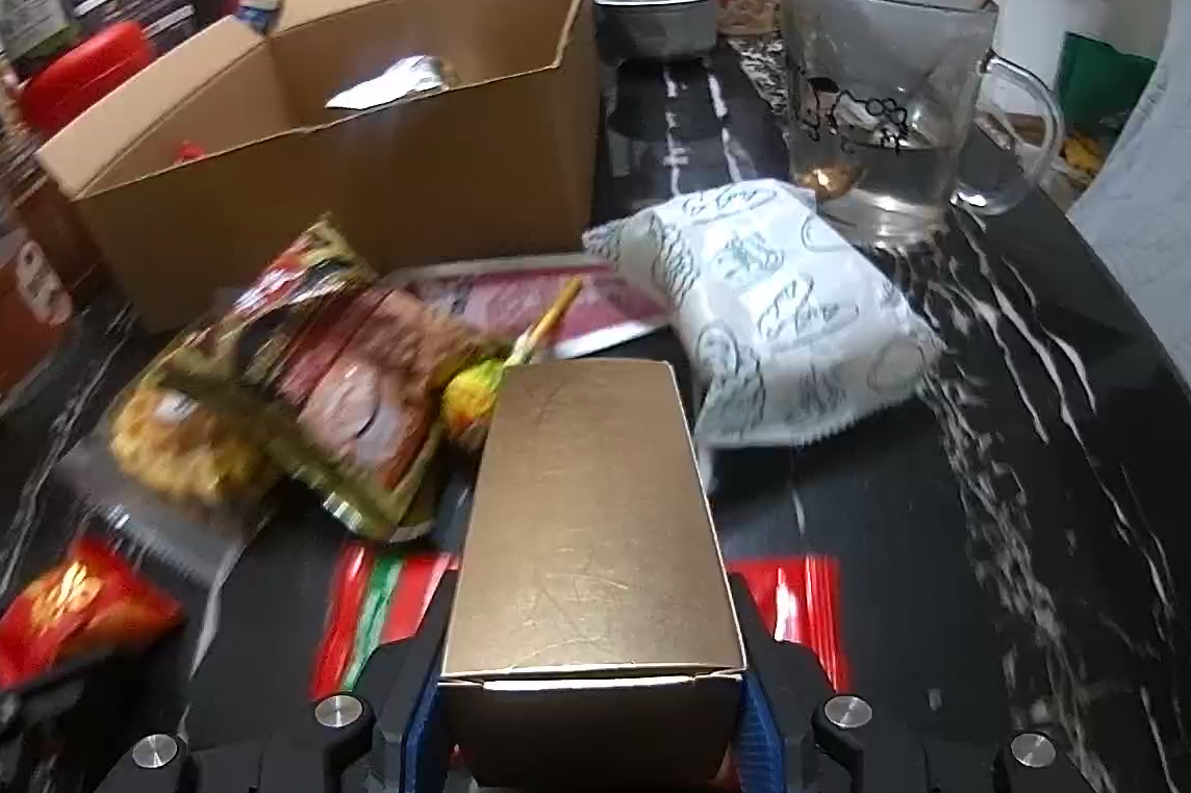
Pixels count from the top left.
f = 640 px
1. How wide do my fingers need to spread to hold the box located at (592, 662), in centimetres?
4.5
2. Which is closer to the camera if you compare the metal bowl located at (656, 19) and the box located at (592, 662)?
box
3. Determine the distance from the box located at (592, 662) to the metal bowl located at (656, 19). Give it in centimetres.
42.5
